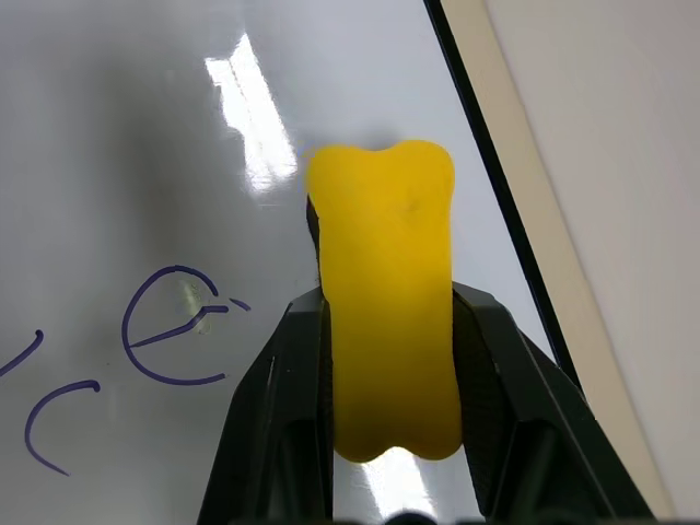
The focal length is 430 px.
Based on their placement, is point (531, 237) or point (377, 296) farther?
point (531, 237)

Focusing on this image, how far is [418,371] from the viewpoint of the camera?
3.35 inches

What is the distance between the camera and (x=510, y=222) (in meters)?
0.124

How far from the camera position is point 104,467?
0.113m

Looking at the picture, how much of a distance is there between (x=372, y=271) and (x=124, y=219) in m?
0.069

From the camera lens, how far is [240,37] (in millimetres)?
115

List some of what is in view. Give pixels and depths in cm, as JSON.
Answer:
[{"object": "yellow eraser", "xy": [386, 296], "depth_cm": 8.8}]

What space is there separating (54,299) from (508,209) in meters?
0.125

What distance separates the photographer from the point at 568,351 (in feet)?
0.417

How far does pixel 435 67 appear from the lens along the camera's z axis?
4.79 inches

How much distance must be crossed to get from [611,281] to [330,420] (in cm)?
10.0

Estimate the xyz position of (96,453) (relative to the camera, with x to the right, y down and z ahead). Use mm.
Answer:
(-65, 50, 112)

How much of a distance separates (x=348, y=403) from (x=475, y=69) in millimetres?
99

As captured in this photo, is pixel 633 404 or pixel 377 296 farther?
pixel 633 404

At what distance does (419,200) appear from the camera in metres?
0.093

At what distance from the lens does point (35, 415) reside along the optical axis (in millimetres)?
111

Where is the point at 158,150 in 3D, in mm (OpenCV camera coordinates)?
(-49, -30, 114)
